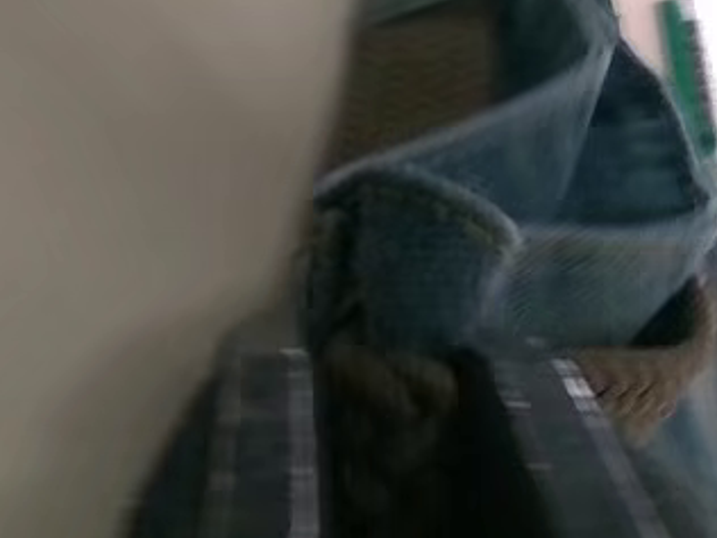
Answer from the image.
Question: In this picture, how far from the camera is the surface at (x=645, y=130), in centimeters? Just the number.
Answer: 15.9

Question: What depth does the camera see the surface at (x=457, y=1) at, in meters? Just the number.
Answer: 0.169

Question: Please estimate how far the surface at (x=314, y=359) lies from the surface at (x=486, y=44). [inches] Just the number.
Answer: 3.8

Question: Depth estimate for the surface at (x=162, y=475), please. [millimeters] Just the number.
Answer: 67

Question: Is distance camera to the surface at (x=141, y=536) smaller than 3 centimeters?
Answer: nope

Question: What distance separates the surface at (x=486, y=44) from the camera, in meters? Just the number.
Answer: 0.161

